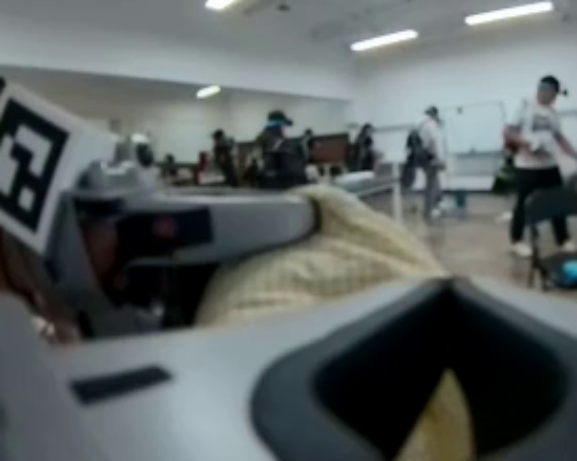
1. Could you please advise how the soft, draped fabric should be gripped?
Pinch a fold gently
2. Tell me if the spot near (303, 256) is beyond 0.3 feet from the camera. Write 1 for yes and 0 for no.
1
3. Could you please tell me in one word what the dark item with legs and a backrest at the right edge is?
Chair
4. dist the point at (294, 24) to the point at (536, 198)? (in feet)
17.7 feet
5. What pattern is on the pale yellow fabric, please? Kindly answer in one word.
Checkered
